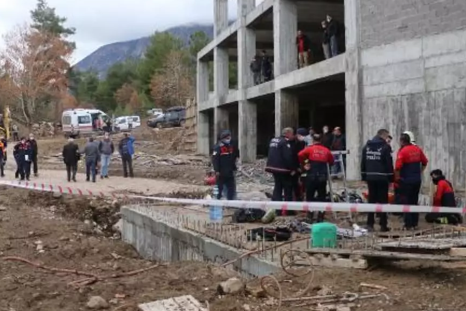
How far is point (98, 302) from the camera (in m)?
5.422
